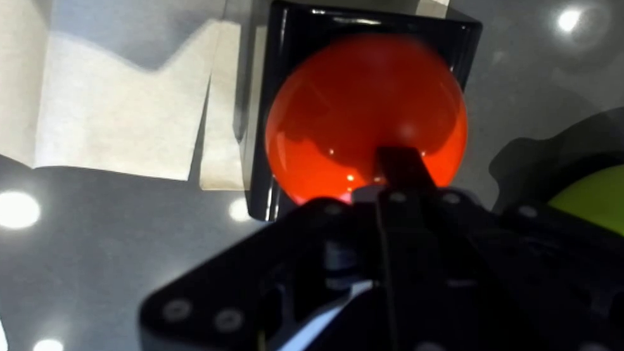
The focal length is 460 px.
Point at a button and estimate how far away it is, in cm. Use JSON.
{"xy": [354, 106], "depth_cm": 16.9}
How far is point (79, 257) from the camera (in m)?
0.300
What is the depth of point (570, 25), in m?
0.298
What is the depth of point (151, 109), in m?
0.265
